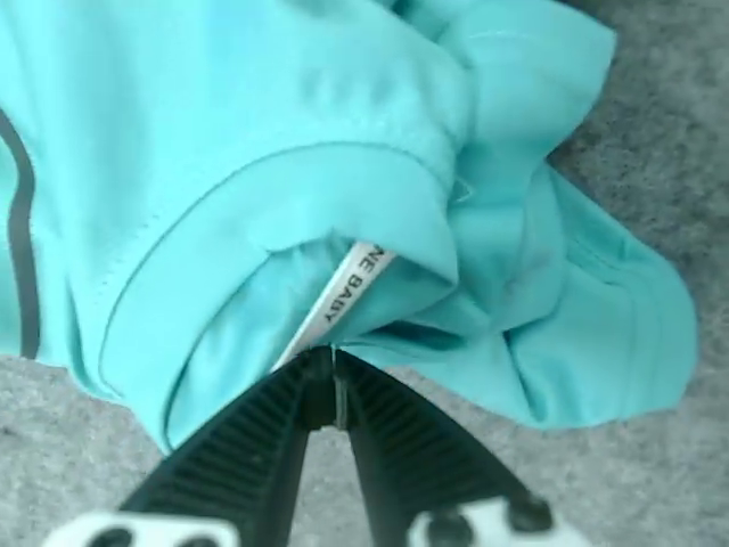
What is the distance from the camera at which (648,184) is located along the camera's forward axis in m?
0.144

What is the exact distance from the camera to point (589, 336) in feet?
0.454

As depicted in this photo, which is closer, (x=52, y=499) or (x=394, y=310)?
(x=394, y=310)

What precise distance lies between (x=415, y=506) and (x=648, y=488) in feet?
0.419

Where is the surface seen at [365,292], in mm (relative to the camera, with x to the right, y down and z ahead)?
(1, 4, 112)

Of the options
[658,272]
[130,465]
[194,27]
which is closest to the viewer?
[194,27]

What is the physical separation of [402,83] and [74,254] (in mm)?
79

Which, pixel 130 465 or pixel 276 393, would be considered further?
pixel 130 465

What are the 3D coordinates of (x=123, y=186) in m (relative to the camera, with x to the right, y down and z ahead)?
(-0.050, -0.018, 0.108)

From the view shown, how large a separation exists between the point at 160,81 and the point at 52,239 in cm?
4.5

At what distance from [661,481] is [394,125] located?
0.492 feet

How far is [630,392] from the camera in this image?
0.143m

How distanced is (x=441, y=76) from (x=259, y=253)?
52 mm

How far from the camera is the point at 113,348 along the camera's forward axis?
11.9cm

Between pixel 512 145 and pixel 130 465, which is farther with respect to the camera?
pixel 130 465

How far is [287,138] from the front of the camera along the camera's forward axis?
0.099m

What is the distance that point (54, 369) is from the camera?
0.176m

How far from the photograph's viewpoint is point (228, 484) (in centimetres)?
8.5

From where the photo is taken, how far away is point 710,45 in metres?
0.133

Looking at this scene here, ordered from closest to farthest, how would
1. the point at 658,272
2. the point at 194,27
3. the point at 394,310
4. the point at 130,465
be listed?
the point at 194,27, the point at 394,310, the point at 658,272, the point at 130,465

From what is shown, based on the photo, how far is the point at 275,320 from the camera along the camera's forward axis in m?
0.110

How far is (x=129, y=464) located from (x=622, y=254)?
0.178m

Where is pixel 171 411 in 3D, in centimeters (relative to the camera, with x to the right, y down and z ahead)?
(-4.5, 3.3, 12.3)
